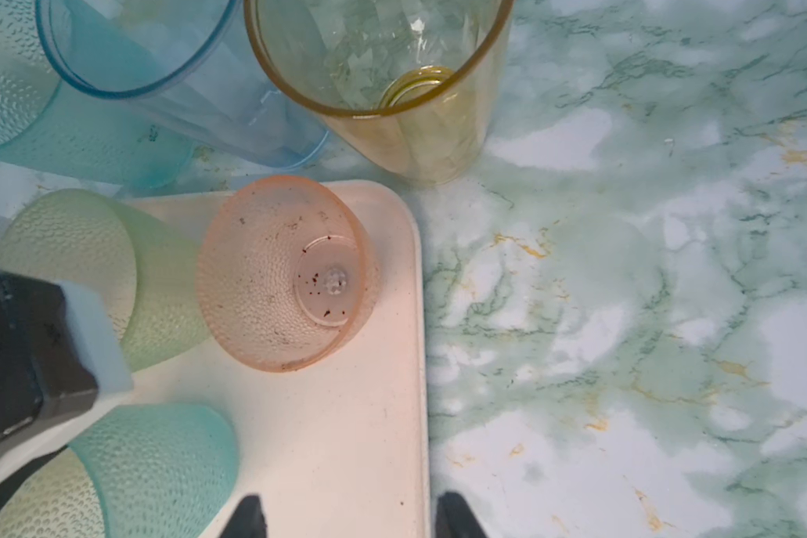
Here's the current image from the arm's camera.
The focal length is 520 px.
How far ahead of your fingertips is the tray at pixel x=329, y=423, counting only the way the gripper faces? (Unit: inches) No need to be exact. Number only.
6

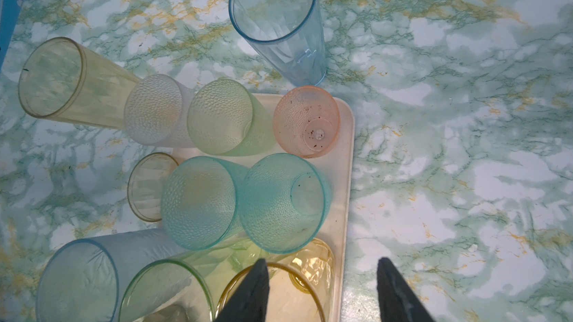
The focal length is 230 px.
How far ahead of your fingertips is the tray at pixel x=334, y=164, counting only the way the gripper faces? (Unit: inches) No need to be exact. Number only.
8

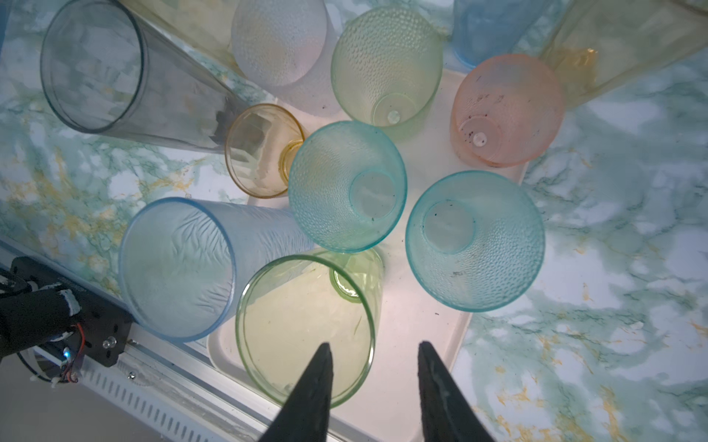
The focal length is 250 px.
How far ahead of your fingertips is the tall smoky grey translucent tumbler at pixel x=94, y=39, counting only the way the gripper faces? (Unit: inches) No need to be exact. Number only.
6

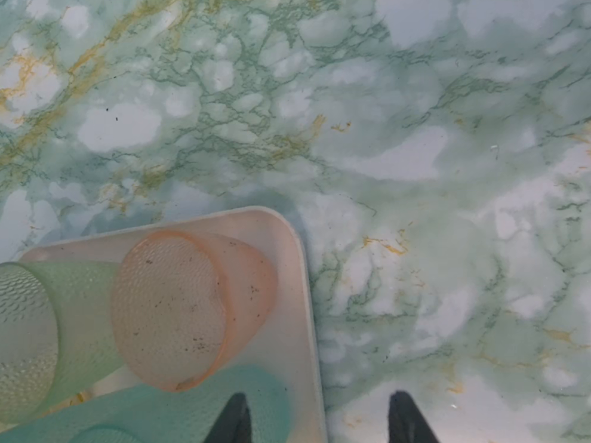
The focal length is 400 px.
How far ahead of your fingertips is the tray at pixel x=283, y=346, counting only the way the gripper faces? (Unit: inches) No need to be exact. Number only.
5

